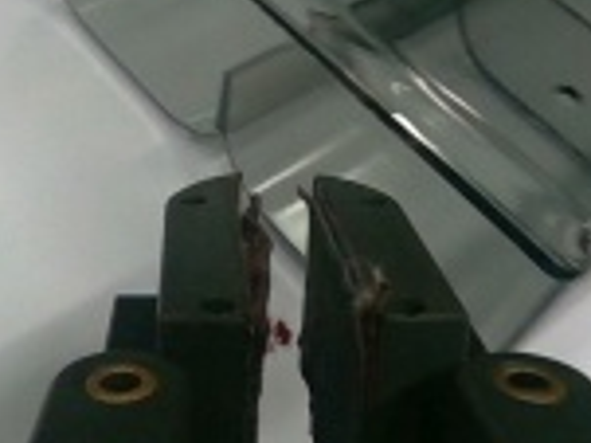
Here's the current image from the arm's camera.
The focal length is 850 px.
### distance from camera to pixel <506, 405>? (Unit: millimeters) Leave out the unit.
72

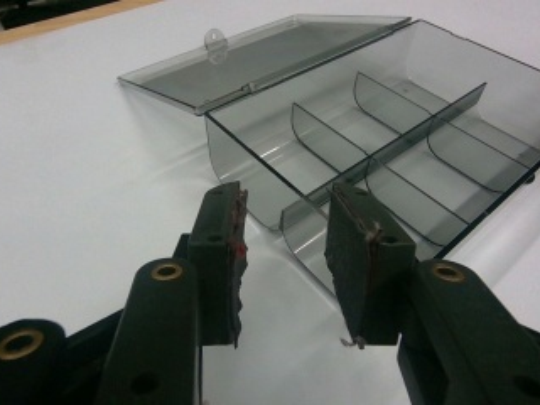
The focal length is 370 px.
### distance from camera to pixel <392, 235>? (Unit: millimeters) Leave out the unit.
79

